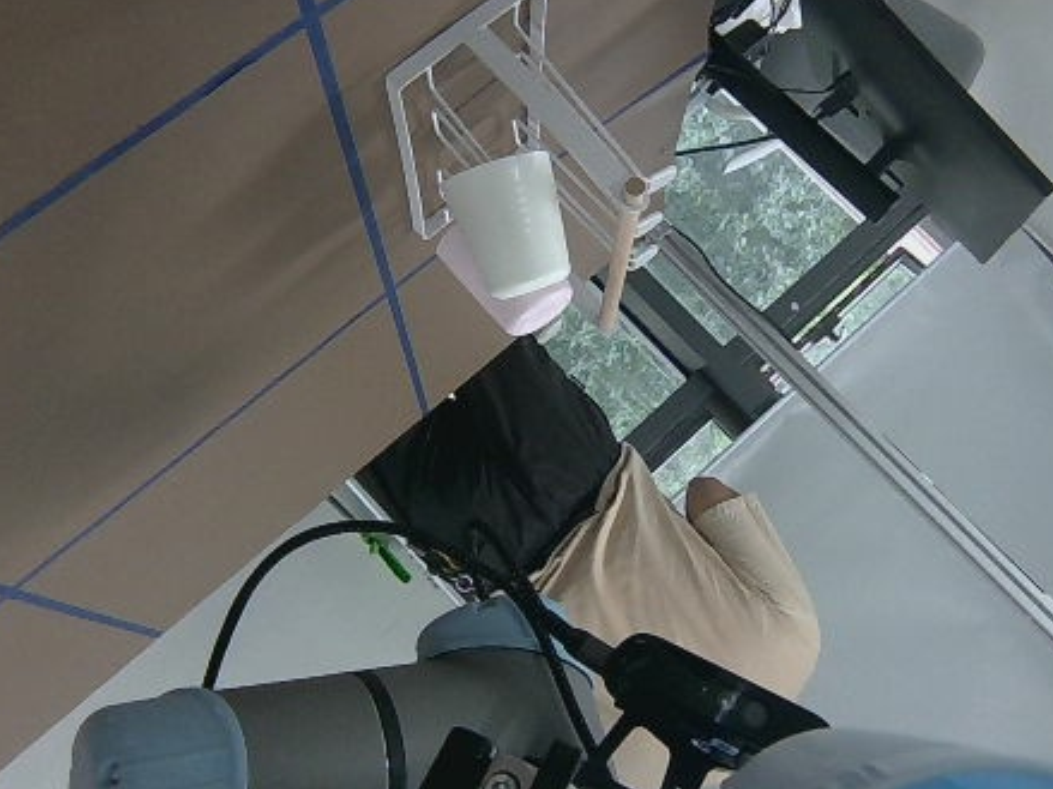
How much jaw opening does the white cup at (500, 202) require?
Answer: About 6.2 centimeters
